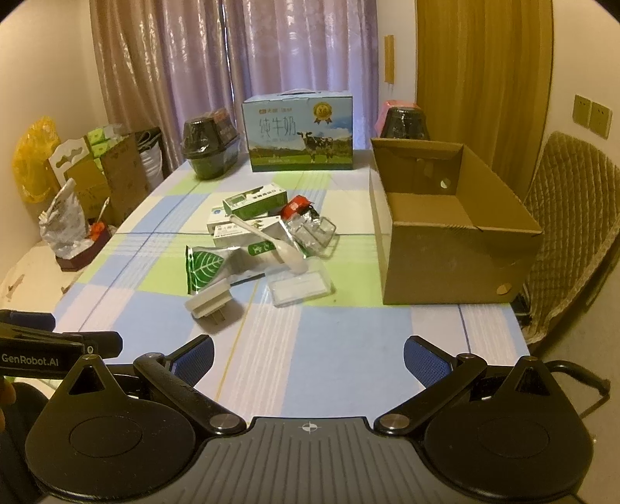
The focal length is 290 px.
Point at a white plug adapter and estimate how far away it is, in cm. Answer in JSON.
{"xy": [211, 302], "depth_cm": 35.6}
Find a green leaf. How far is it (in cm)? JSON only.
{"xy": [211, 268], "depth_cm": 42.6}
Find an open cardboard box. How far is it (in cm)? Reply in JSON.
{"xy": [450, 240], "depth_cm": 30.7}
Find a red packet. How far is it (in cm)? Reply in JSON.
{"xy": [295, 204], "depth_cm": 56.1}
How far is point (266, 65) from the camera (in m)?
1.33
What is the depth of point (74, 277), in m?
0.92
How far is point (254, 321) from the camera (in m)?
0.38
